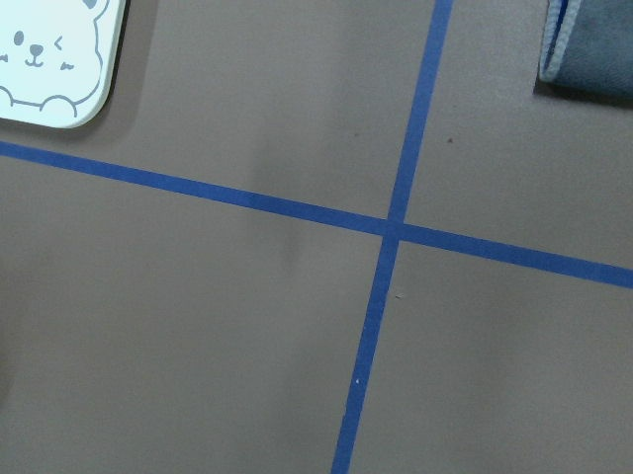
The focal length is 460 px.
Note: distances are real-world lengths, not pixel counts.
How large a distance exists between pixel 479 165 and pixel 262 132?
132 millimetres

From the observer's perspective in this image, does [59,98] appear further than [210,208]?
Yes

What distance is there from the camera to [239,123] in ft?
0.959

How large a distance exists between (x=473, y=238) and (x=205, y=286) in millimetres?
168

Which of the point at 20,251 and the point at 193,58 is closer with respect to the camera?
the point at 193,58

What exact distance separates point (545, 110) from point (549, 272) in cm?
8.9

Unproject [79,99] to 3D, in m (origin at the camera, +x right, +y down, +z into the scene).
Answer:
(-0.166, -0.095, 0.318)

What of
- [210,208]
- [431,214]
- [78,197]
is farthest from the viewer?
[78,197]

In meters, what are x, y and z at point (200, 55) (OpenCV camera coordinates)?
(-0.077, -0.118, 0.299)

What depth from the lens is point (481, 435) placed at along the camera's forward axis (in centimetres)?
25.7

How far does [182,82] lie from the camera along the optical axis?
302 millimetres

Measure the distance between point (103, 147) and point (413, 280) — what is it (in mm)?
227

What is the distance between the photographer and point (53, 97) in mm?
323

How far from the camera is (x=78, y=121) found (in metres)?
0.308

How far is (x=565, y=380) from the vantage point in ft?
0.811

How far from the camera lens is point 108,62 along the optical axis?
1.017 ft

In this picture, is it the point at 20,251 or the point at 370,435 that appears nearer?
the point at 370,435

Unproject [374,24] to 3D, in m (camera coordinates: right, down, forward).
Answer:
(0.034, -0.126, 0.273)

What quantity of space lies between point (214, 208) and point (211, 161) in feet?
0.101

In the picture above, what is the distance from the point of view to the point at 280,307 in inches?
11.21

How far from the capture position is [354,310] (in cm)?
27.4

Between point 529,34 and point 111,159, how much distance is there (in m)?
0.273

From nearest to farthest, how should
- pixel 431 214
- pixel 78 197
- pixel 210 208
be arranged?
pixel 431 214, pixel 210 208, pixel 78 197
